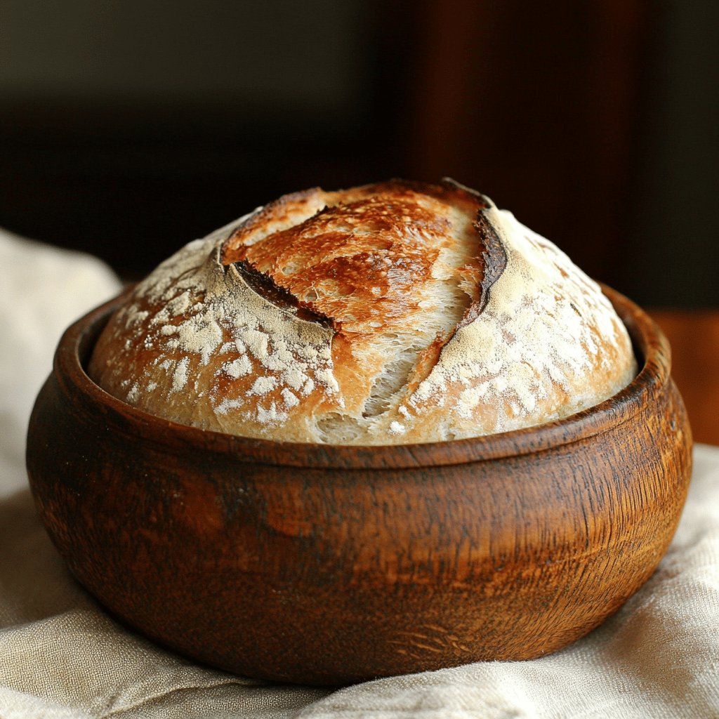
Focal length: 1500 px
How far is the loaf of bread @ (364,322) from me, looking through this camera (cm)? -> Somewhere near 60cm.
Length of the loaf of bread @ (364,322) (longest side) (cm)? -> That's around 21cm.
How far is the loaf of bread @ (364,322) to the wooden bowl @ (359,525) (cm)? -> Straight line: 9cm.
